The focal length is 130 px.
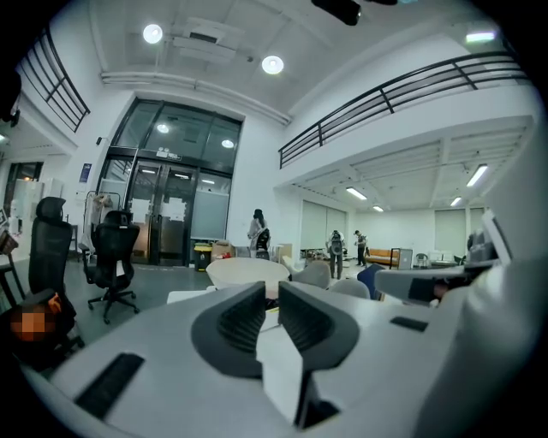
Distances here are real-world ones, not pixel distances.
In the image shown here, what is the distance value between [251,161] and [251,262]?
3285mm

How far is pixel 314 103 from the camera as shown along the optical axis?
8.925 feet

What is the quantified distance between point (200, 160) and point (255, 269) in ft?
10.96

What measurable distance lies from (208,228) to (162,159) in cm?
206.1

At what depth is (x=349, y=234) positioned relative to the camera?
5552 mm

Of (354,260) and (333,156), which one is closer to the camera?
(333,156)

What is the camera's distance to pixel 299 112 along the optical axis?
3.25m

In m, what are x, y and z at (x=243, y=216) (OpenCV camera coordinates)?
(-0.724, -0.031, 3.147)

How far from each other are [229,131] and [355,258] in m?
7.12

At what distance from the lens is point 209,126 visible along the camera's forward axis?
9.972 ft

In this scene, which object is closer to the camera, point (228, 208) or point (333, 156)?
point (333, 156)

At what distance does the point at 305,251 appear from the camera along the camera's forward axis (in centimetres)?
424.3

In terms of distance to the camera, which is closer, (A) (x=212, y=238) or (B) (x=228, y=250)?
(B) (x=228, y=250)

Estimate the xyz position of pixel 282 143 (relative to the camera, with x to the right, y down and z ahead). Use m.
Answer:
(0.328, -2.433, 3.840)

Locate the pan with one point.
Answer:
(243, 270)

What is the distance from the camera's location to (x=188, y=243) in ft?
8.91

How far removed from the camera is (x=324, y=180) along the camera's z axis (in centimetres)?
325.7

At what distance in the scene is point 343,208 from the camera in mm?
5380
